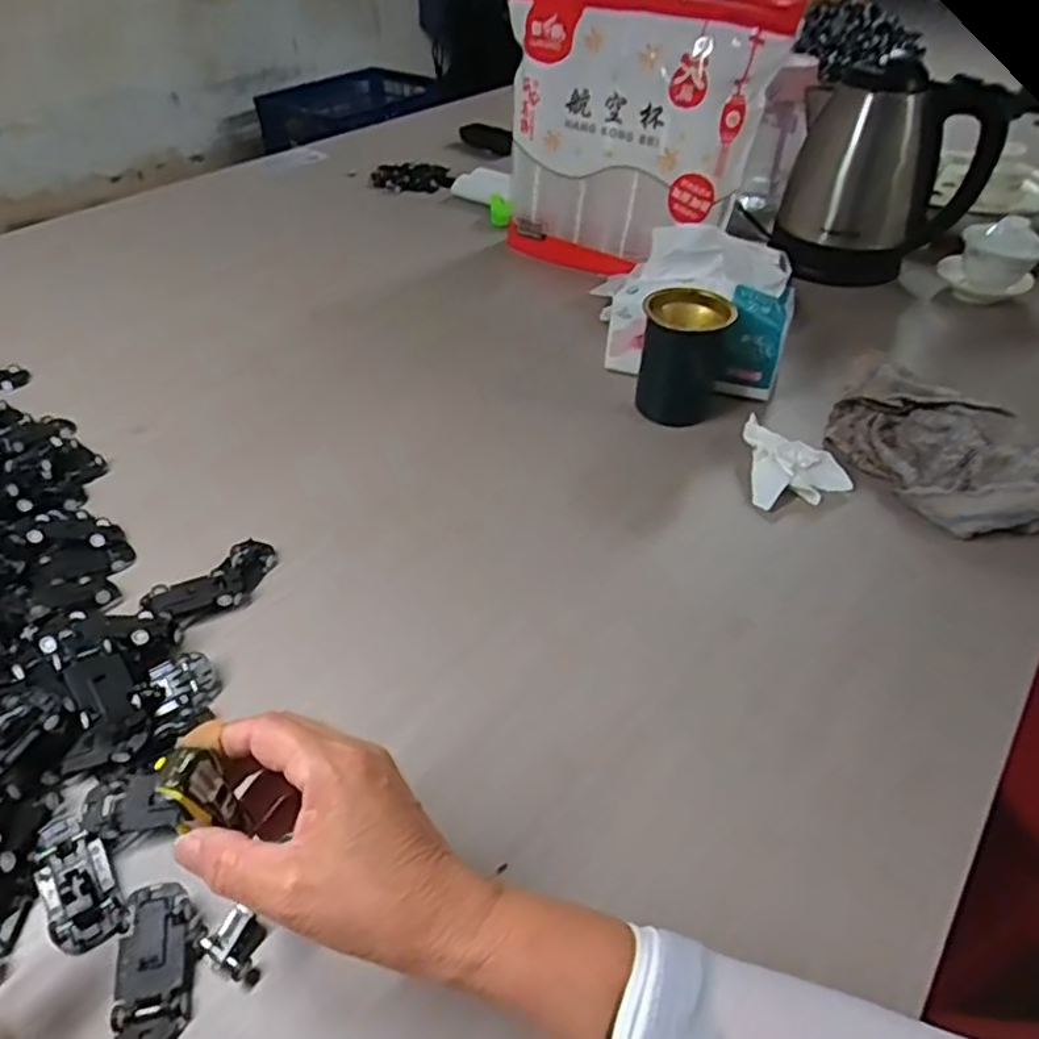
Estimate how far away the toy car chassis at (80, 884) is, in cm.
36.6
